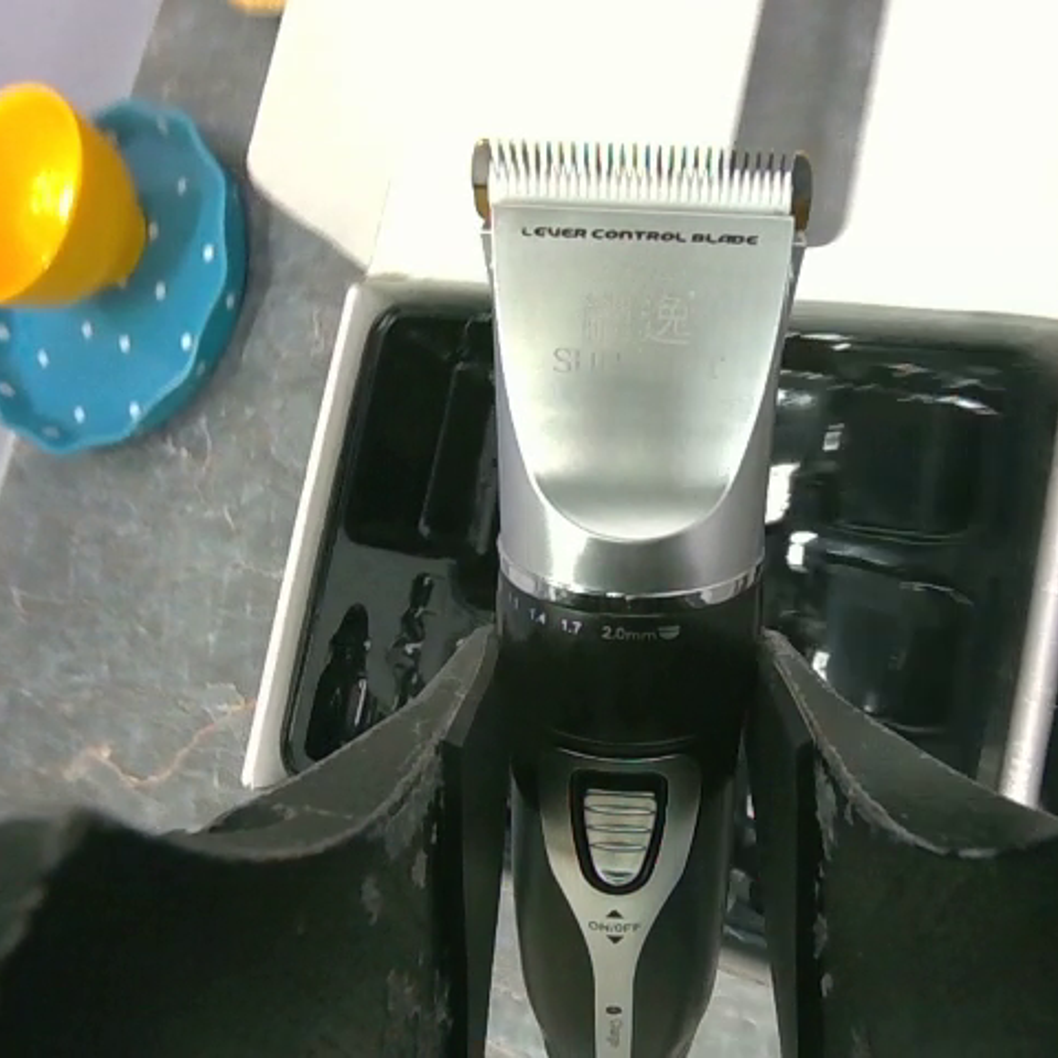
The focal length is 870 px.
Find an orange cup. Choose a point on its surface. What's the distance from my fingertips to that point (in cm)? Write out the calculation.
Where the fingertips would meet: at (634, 651), depth: about 14.9 cm
Orange cup: at (45, 190), depth: about 45.1 cm
Ahead = object depth - fingertip depth = 45.1 - 14.9 = 30.2 cm
Right of the fingertips: about -31.6 cm
Down from the fingertips: about -20.1 cm
Distance = sqrt(ahead^2 + right^2 + down^2) = sqrt(30.2^2 + (-31.6)^2 + (-20.1)^2) = 48.1 cm
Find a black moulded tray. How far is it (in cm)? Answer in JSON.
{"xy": [924, 552], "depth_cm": 26.2}
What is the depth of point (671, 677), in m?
0.12
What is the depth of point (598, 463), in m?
0.11
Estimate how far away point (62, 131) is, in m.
0.43
